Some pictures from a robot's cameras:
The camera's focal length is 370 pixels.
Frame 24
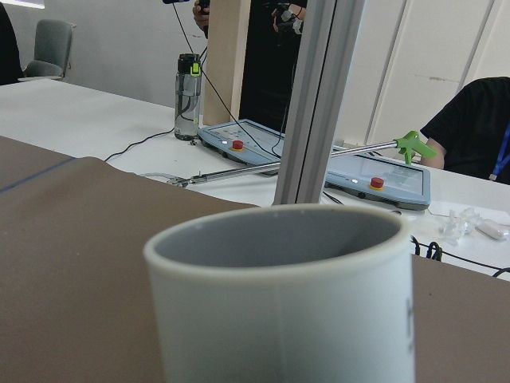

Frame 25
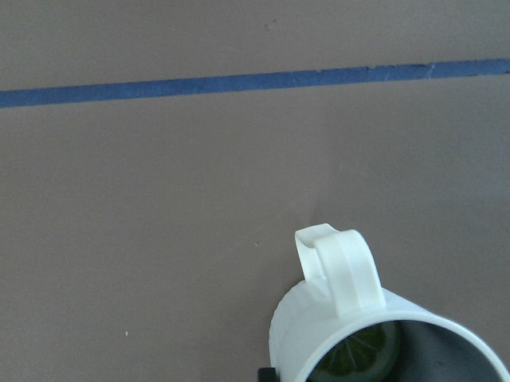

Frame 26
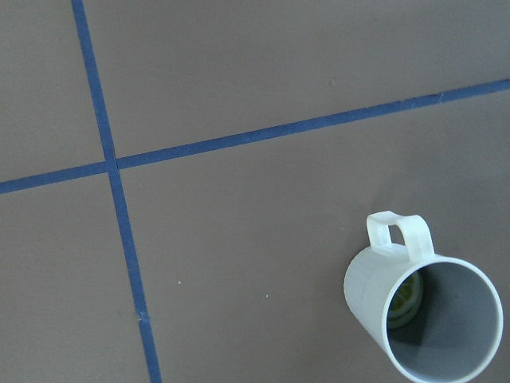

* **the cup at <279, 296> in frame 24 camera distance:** 10.9 cm
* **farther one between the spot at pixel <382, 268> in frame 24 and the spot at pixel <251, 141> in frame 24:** the spot at pixel <251, 141> in frame 24
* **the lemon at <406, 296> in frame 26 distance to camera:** 32.4 cm
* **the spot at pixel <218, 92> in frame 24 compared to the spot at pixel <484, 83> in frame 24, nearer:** the spot at pixel <218, 92> in frame 24
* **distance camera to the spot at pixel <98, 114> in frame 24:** 117.5 cm
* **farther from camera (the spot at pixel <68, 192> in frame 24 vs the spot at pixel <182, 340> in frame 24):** the spot at pixel <68, 192> in frame 24
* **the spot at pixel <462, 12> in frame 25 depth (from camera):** 23.2 cm
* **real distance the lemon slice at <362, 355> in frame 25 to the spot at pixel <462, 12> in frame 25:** 21.7 cm
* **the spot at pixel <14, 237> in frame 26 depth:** 32.2 cm
